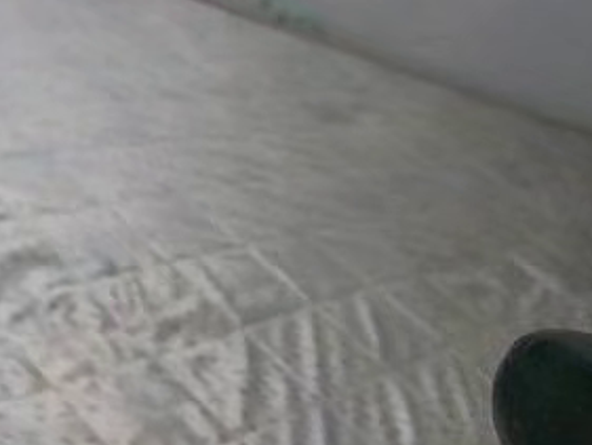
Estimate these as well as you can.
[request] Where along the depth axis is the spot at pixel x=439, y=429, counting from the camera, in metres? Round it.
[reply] Its depth is about 0.73m.
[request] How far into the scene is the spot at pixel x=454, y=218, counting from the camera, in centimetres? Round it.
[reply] Estimated at 111cm.
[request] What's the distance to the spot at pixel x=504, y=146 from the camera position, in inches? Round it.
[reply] 55in from the camera.
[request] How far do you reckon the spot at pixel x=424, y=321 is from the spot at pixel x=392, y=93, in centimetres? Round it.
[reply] The distance is about 62cm.
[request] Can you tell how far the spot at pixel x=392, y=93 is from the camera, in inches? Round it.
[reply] The depth is 56in.
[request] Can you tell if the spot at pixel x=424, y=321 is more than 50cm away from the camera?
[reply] Yes.
